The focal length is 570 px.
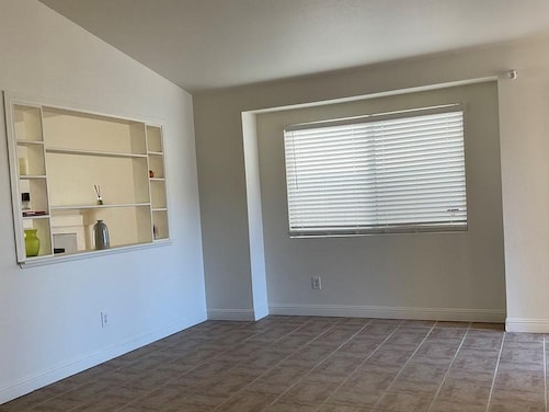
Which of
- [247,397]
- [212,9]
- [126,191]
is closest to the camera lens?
[247,397]

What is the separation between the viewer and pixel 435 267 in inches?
205

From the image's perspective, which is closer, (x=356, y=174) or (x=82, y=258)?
(x=82, y=258)

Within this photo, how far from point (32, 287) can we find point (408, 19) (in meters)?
3.25

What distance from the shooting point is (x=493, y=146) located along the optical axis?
4.95 meters

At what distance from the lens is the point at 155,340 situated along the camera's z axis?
198 inches

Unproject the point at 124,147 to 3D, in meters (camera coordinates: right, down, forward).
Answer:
(-1.61, -0.63, 6.07)

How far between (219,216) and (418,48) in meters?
2.48

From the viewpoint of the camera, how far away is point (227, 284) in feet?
18.9

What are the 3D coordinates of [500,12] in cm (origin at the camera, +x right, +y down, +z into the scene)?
(157, -134, 401)

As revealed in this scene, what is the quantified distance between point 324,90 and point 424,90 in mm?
894

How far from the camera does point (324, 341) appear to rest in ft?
15.4

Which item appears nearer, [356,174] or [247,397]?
[247,397]

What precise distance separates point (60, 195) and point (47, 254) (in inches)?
108

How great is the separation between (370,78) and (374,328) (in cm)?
223

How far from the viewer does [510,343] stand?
430 centimetres

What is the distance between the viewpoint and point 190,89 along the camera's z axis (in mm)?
5657

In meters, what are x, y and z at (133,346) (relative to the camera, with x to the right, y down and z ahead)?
(-1.20, 1.20, 4.75)

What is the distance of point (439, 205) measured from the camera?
5170 mm

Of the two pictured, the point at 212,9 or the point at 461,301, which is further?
the point at 461,301

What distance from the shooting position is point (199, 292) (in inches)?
227

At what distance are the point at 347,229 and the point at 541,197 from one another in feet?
5.80

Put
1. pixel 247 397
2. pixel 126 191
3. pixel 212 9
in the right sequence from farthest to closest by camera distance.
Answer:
pixel 126 191 > pixel 212 9 > pixel 247 397
